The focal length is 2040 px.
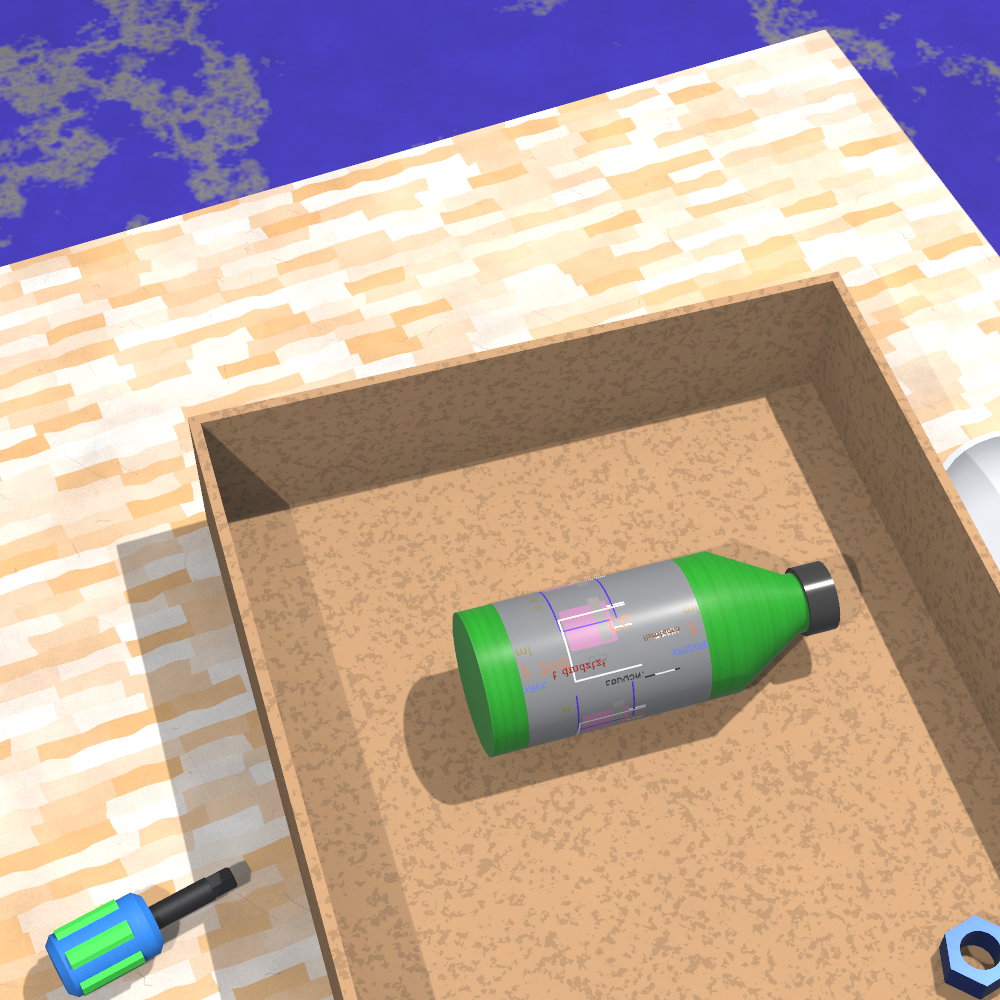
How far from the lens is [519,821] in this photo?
2.753ft

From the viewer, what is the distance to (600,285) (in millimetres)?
1019

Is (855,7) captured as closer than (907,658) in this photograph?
No

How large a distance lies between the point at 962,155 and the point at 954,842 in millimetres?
1240

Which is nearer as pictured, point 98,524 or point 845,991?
point 845,991

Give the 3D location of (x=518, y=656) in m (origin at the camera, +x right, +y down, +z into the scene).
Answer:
(0.007, 0.063, 0.816)

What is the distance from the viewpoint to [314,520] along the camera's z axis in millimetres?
929

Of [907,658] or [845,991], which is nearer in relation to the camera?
[845,991]

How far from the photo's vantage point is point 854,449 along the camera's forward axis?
944 millimetres

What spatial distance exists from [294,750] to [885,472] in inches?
11.41

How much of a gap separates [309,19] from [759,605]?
4.480 ft

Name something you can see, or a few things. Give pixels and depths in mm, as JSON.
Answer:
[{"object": "screwdriver", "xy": [124, 934], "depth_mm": 782}, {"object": "nut", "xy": [962, 970], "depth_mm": 787}]

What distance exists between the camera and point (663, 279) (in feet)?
3.35

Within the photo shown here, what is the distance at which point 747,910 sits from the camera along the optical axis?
0.82m

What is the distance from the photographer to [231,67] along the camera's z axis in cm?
201.9

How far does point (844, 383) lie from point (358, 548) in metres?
0.23

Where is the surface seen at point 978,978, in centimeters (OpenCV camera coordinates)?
(18.4, 18.4, 78.5)

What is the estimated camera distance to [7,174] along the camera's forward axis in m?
1.93
